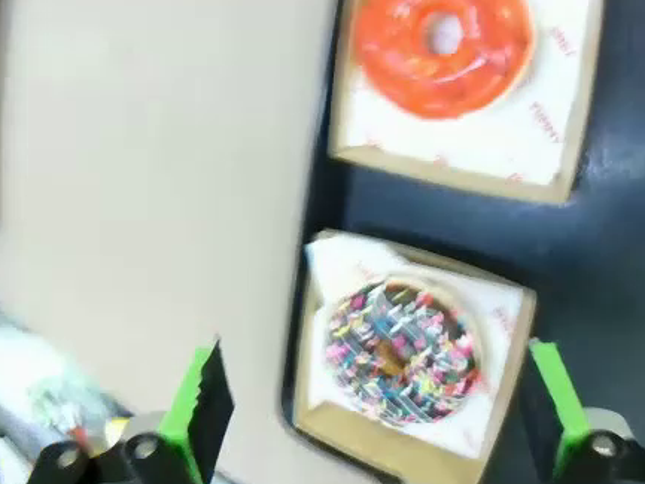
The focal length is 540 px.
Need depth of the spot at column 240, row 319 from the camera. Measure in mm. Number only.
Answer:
413
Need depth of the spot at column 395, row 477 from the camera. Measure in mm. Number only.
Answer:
345
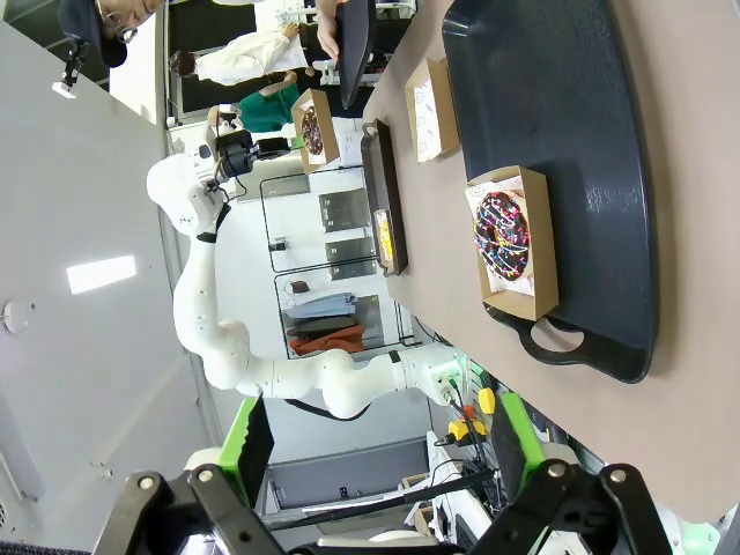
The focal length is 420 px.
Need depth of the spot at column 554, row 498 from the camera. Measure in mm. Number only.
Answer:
82
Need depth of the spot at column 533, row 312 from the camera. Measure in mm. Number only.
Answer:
378
